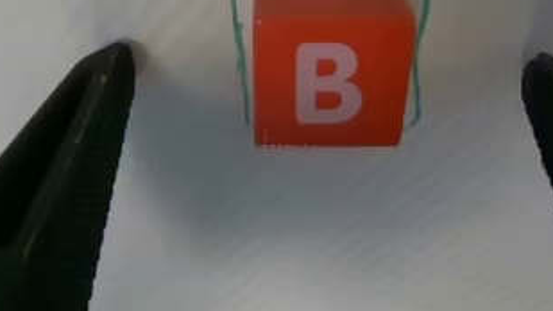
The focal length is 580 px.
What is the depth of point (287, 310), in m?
0.16
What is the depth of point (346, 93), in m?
0.11
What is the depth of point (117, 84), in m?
0.11
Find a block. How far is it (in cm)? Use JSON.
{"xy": [335, 33], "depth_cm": 10.5}
